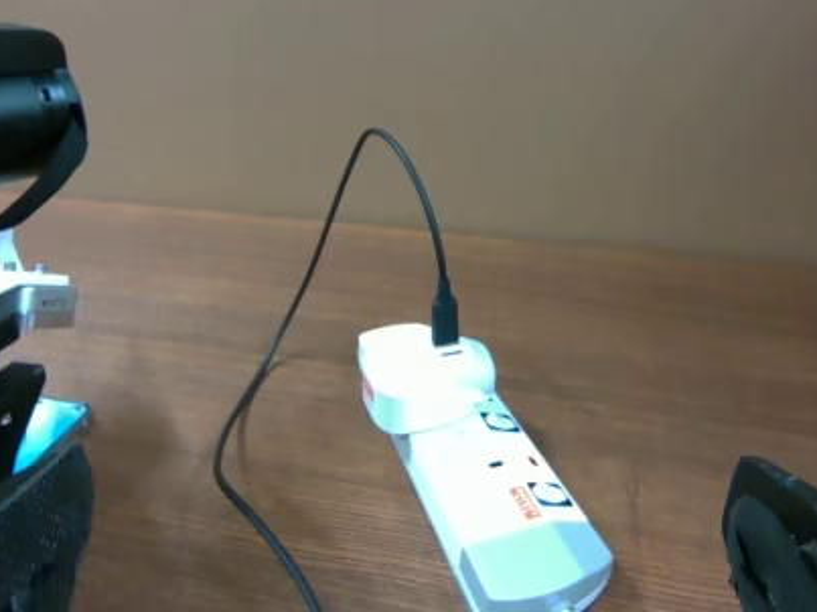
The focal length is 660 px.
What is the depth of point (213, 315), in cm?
49.6
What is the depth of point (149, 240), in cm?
61.4
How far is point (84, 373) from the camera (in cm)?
42.6
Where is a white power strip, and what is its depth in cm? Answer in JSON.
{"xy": [530, 558], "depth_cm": 27.8}
